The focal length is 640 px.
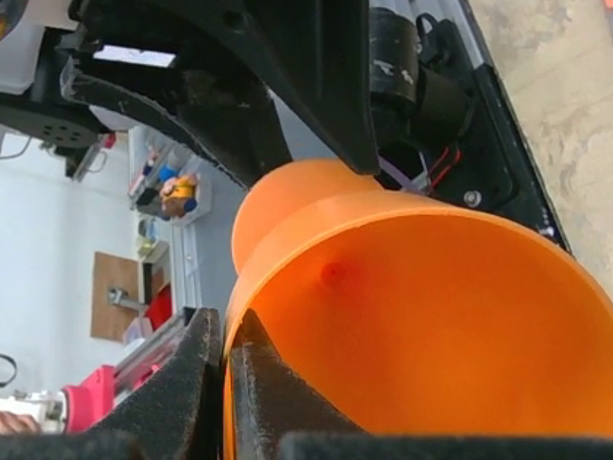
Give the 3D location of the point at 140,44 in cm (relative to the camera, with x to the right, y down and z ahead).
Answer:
(-7.1, -7.9, 26.6)

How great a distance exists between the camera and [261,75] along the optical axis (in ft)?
0.778

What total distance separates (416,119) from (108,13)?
32.4 cm

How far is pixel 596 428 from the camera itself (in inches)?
5.28

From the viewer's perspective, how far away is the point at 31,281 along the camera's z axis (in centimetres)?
259.0

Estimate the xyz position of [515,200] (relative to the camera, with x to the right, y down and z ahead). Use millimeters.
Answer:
(159, -22, 510)

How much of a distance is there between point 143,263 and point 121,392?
80.09 inches

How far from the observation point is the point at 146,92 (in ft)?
0.890

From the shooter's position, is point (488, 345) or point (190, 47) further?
point (190, 47)

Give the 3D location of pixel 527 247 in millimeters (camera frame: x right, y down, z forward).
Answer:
(45, 4, 135)

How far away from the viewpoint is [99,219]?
2.919 m

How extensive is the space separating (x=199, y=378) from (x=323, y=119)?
6.39 inches

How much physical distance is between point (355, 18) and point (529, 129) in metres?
0.298

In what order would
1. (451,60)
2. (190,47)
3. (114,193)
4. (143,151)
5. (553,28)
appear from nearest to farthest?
(190,47) < (553,28) < (451,60) < (143,151) < (114,193)

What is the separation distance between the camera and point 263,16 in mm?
233

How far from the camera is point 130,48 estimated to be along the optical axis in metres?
0.273

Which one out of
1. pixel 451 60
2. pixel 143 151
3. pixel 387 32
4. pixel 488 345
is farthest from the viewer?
pixel 143 151

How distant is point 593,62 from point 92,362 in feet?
8.219

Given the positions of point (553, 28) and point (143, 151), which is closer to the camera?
point (553, 28)

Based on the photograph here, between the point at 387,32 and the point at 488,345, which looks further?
the point at 387,32

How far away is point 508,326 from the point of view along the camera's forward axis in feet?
0.506

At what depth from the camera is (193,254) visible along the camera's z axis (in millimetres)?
933

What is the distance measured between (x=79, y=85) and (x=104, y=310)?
8.752ft
